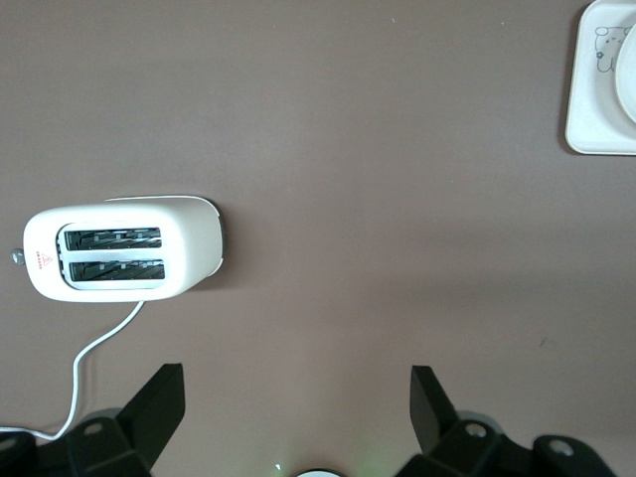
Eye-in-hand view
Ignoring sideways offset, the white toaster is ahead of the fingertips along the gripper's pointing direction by 355 millimetres.
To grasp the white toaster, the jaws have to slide left.
